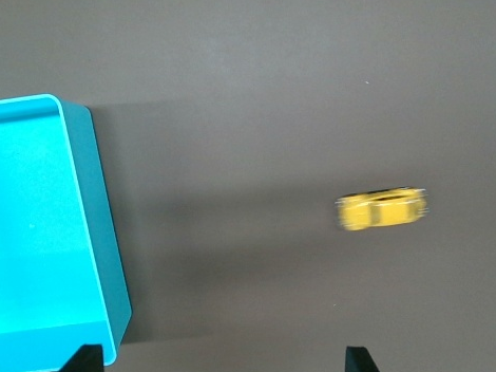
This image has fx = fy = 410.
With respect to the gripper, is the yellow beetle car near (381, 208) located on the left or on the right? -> right
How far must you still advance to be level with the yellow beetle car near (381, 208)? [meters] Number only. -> 0.367
